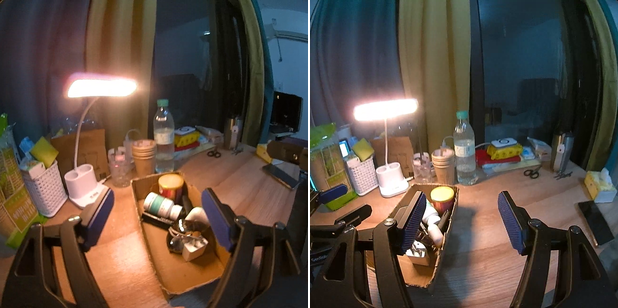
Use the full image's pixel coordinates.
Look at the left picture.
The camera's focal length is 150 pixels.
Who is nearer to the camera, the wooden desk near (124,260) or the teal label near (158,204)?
The wooden desk

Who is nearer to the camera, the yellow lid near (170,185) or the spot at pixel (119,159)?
The yellow lid near (170,185)

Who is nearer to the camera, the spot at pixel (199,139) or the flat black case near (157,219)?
The flat black case near (157,219)

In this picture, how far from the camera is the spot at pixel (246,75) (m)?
Roughly 0.937 m

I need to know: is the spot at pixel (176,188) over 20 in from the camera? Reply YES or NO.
NO

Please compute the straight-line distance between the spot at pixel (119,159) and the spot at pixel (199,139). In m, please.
Roughly 0.438 m

